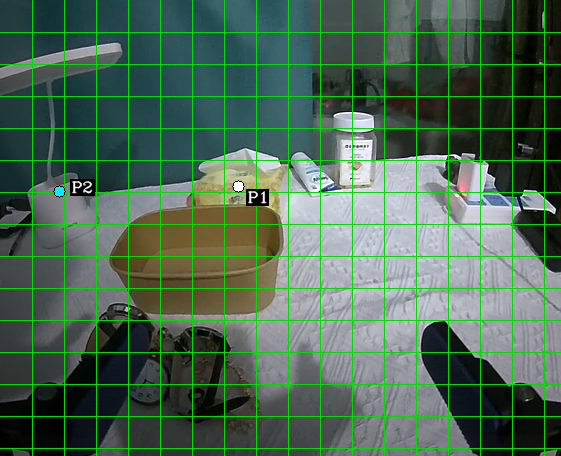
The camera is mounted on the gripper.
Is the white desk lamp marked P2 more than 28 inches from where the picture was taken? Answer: no
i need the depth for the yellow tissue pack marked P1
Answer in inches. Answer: 16.4 inches
